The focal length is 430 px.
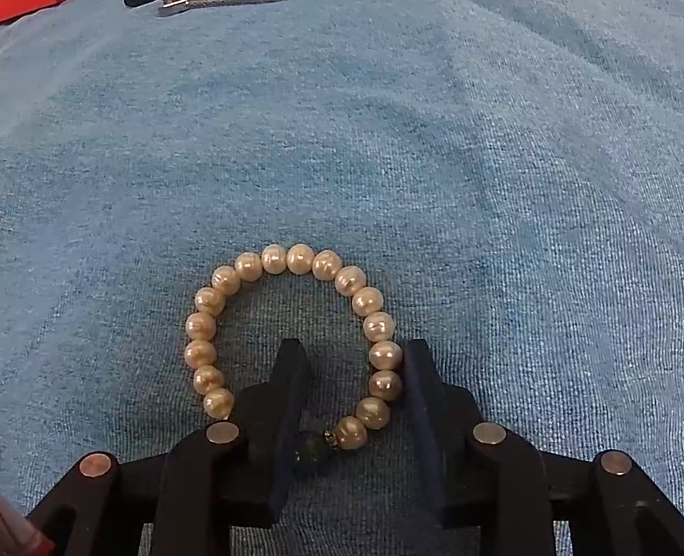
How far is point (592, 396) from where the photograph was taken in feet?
0.338

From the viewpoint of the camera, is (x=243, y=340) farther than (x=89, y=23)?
No

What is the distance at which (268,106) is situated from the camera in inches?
6.53

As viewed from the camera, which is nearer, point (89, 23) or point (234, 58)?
point (234, 58)

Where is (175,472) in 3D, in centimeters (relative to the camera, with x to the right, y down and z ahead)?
(-3.0, 3.6, 6.8)

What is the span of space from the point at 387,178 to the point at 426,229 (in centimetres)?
2.4

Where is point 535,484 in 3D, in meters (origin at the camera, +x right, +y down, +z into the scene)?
(0.035, 0.039, 0.065)

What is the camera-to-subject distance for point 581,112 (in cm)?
15.1

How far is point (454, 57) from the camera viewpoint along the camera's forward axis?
0.561ft

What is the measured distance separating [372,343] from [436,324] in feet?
0.063

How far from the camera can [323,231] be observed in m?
0.136

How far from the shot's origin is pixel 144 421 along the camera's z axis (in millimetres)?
113

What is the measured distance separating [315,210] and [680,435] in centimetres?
14.1

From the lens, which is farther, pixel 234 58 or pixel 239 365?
pixel 234 58

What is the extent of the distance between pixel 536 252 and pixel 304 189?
0.080 metres

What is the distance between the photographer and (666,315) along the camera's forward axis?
0.110m

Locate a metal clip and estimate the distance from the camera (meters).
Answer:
(220,3), 0.216 meters

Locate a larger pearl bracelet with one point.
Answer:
(299, 259)

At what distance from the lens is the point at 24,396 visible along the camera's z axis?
11.6 cm
